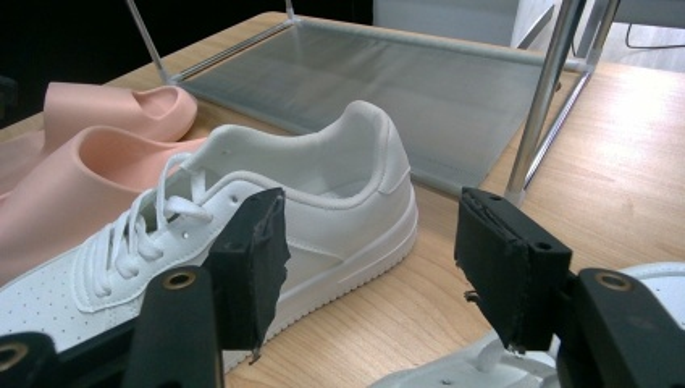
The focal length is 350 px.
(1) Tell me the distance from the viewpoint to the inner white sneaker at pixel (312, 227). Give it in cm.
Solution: 18.6 cm.
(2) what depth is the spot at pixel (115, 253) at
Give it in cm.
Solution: 18.6 cm.
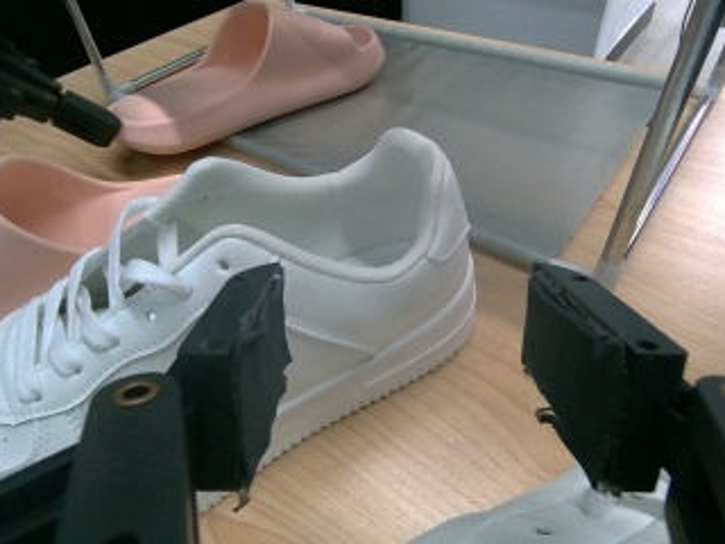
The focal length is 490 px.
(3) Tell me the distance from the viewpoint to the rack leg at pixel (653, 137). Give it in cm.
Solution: 19.8 cm.
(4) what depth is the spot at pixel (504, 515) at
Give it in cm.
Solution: 10.5 cm.
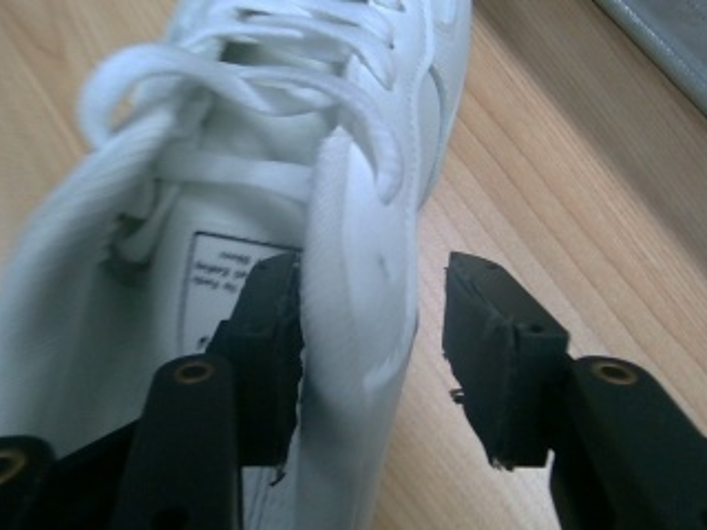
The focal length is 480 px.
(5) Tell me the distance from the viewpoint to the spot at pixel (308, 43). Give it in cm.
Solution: 9.8 cm.
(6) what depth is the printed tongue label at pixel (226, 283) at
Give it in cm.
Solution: 9.8 cm.
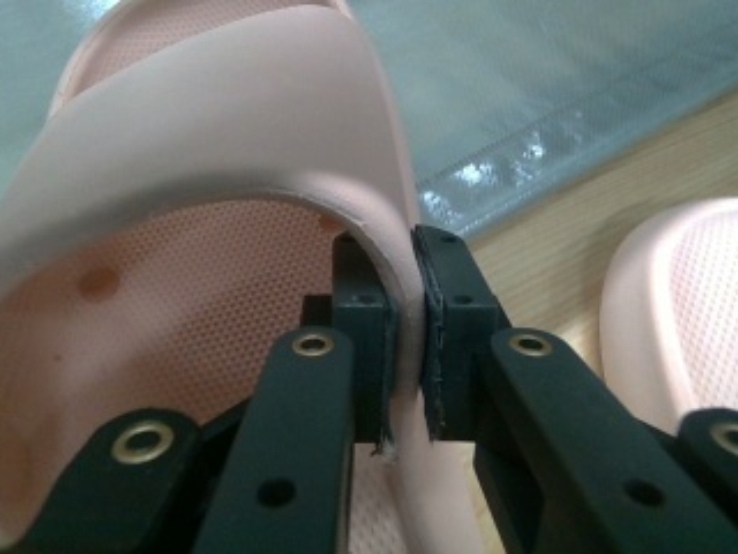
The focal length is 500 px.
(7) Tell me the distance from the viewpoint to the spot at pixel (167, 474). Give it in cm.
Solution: 5.6 cm.
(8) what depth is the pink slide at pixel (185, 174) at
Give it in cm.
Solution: 8.9 cm.
